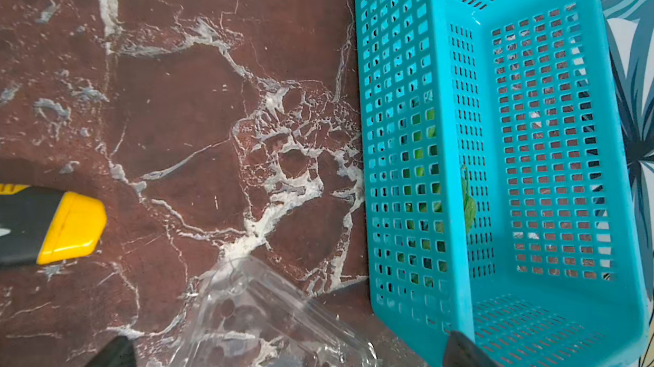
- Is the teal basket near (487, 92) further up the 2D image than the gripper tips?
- Yes.
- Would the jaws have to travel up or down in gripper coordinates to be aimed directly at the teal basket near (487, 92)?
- Down.
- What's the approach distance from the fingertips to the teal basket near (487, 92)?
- Roughly 32.8 centimeters.
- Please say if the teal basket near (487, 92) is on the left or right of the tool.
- Right.
